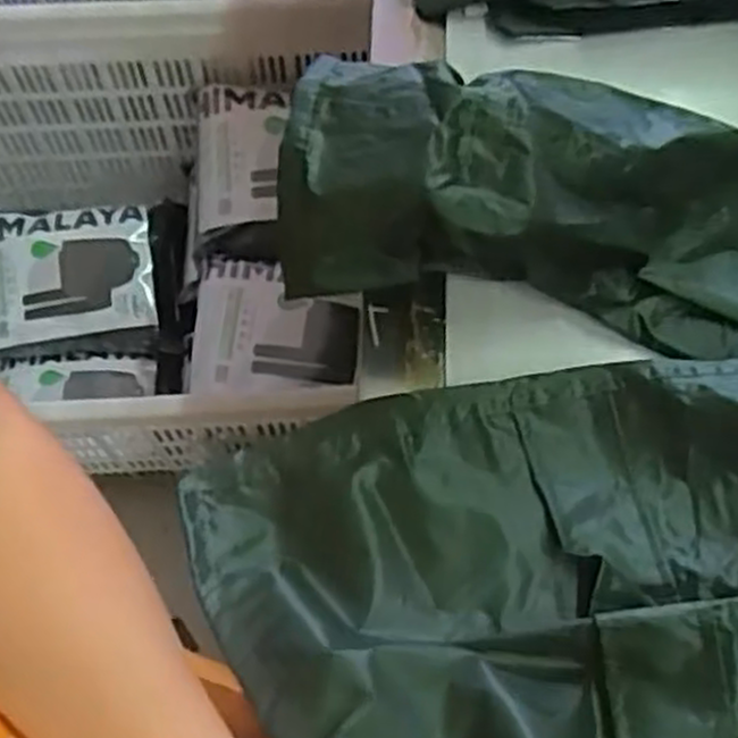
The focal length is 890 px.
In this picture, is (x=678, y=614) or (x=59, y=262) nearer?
(x=678, y=614)

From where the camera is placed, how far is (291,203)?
470mm

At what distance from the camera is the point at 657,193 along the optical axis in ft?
1.62

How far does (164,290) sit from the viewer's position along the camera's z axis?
1.32 meters

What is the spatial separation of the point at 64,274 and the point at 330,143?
944mm

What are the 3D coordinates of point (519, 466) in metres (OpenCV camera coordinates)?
(0.082, 0.054, 0.482)

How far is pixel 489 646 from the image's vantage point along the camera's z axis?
42.0 cm

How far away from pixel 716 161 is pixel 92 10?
0.96m

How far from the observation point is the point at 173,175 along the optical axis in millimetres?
1403

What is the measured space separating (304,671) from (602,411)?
224 millimetres

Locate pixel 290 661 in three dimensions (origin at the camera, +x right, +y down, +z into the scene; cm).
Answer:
(-3.5, 12.9, 37.9)

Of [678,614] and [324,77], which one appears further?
[324,77]

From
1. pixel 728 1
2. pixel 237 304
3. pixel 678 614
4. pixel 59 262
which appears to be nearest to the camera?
pixel 678 614

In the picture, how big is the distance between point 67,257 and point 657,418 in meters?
1.05

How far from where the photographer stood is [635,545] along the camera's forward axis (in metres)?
0.46

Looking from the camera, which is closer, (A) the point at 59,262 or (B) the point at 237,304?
(B) the point at 237,304

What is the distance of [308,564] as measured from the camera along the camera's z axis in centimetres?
45.8

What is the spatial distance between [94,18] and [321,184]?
2.946 ft

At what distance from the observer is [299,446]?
495 millimetres

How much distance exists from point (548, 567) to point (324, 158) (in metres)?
0.24

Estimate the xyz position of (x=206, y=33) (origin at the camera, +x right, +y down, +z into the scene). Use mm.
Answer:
(-209, -426, 1192)

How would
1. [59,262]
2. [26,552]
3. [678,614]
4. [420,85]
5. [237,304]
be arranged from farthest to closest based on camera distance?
[59,262]
[237,304]
[420,85]
[678,614]
[26,552]

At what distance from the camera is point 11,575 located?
1.008 ft
